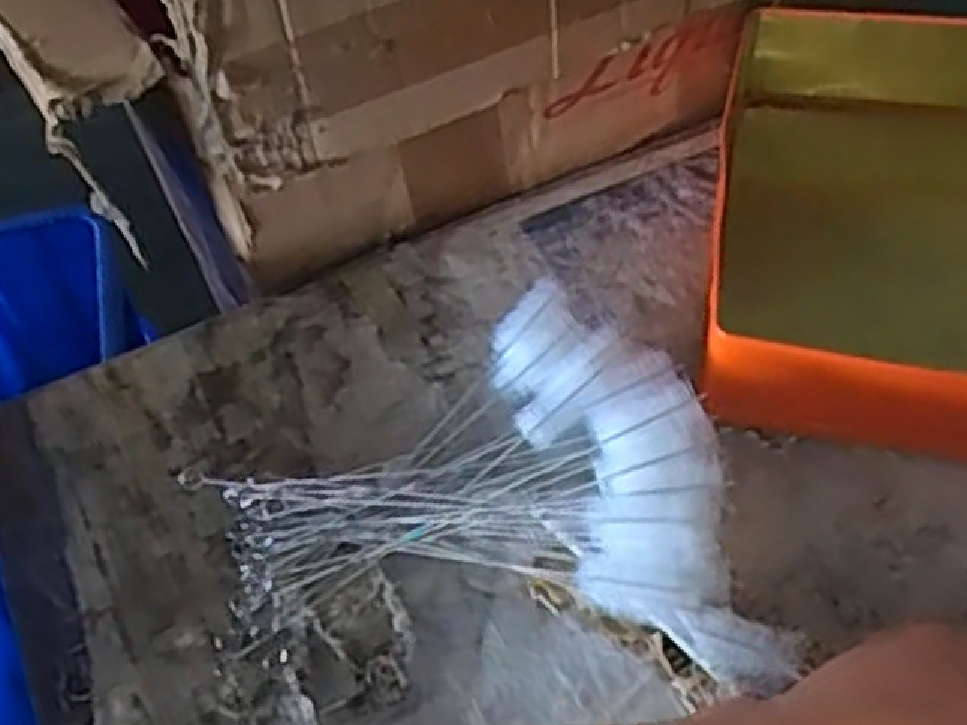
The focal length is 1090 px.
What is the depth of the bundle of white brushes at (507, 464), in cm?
45.5
